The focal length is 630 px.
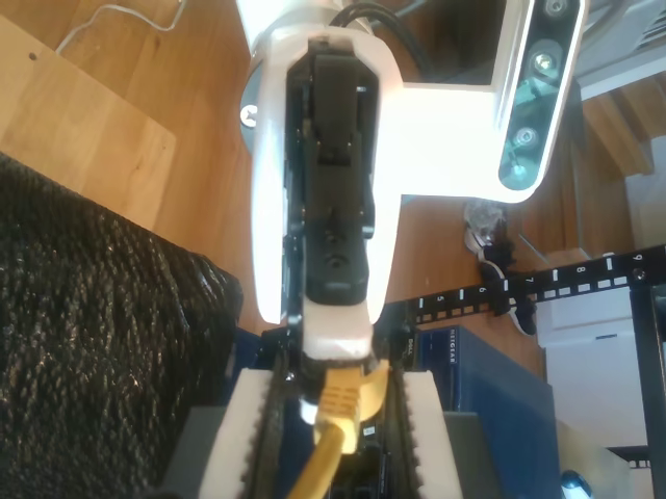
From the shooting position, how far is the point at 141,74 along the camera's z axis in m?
1.835

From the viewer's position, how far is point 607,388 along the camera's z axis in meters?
2.916

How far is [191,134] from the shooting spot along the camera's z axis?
1.940 meters

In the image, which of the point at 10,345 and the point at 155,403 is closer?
the point at 10,345

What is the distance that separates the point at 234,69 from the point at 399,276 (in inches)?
37.93

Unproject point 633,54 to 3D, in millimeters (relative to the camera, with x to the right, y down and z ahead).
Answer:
(1589, -1046, 3471)

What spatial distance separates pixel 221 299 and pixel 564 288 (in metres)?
0.327

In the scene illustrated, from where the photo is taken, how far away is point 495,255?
9.706 feet

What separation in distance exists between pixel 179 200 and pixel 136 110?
1142 millimetres

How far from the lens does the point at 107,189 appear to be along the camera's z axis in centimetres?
68.1

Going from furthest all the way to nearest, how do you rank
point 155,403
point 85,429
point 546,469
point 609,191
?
point 609,191 > point 546,469 > point 155,403 > point 85,429

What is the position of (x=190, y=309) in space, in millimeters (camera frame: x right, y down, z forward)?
(-143, 60, 608)

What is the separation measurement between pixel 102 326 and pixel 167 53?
1.573 metres

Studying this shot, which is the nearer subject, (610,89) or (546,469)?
(546,469)

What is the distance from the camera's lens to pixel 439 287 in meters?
2.660

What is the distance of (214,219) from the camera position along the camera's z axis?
194.0 centimetres

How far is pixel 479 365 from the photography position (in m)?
0.587

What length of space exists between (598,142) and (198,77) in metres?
2.811

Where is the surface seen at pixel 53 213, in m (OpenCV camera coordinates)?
(-0.232, -0.027, 0.517)

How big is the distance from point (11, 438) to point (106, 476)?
3.40 inches

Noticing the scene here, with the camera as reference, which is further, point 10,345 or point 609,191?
point 609,191

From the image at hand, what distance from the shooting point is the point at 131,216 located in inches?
27.27

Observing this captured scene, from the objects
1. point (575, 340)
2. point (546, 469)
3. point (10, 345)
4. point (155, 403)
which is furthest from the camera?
point (575, 340)
